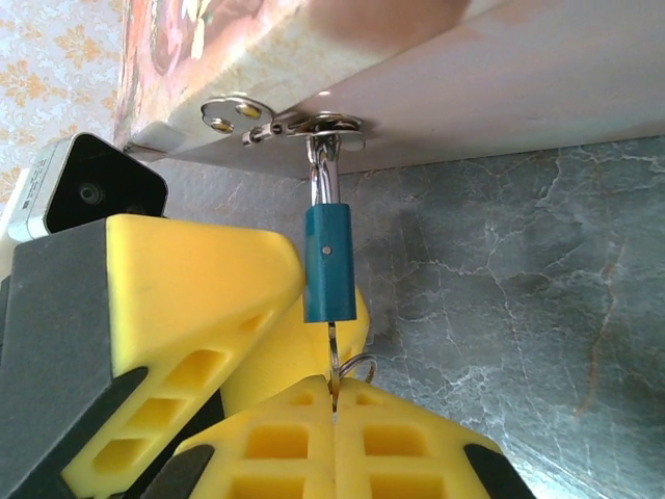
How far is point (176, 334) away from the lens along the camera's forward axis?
2.79 inches

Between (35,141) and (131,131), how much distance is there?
22.43 inches

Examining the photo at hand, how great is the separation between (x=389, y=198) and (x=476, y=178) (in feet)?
0.129

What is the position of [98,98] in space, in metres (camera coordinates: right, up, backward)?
(-0.354, 0.219, -0.597)

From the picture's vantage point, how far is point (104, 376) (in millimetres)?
66

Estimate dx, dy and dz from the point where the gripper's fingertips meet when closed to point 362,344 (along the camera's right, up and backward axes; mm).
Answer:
(7, 6, -27)

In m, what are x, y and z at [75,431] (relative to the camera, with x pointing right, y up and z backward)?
(-0.043, -0.030, -0.066)

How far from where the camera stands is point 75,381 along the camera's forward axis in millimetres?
68

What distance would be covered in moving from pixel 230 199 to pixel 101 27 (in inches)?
19.14

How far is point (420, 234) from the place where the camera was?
0.467 ft

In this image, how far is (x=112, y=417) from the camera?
0.070m

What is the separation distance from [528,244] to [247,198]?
200mm

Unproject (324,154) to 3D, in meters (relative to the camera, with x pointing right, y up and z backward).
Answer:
(-0.003, 0.022, -0.096)

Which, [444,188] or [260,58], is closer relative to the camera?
[260,58]

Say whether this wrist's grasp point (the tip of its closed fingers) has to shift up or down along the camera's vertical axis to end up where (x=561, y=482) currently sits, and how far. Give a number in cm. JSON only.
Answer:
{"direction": "down", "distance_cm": 2.3}

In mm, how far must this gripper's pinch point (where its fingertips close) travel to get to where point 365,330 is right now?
28

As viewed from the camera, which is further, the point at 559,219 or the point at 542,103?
the point at 559,219

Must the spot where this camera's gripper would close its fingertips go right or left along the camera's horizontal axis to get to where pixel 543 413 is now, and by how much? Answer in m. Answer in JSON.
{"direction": "right", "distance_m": 0.053}

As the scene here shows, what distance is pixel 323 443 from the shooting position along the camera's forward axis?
0.065 m

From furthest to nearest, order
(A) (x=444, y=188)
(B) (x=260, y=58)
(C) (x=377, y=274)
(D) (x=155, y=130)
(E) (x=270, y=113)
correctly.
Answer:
(C) (x=377, y=274) > (A) (x=444, y=188) > (D) (x=155, y=130) > (E) (x=270, y=113) > (B) (x=260, y=58)

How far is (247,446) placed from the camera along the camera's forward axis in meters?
0.067

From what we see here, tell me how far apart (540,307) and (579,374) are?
0.059 ft

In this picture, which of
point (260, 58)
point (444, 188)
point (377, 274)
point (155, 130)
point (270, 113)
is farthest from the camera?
point (377, 274)

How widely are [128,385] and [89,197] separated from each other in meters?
0.106

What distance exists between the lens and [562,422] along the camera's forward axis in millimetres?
100

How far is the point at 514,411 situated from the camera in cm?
11.0
